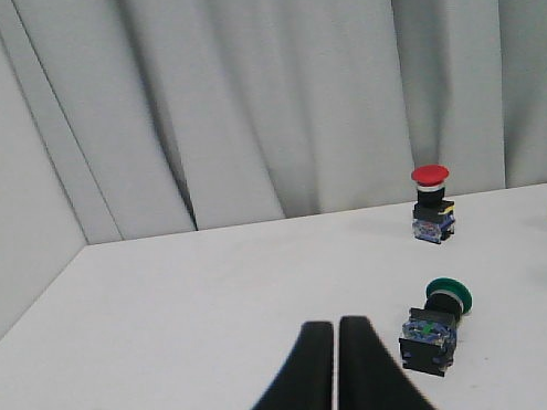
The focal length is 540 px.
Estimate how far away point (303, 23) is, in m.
0.58
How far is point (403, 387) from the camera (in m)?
0.09
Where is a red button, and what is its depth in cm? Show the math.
Pixel: (431, 175)
Endpoints: (411, 175), (448, 175)
Apparent size = 448 - 411 = 37 px
Actual size ≈ 3.7 cm
Distance from the camera = focal length * actual size / apparent size = 540 * 3.7 / 37 = 54.0 cm
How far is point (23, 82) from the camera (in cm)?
61.0
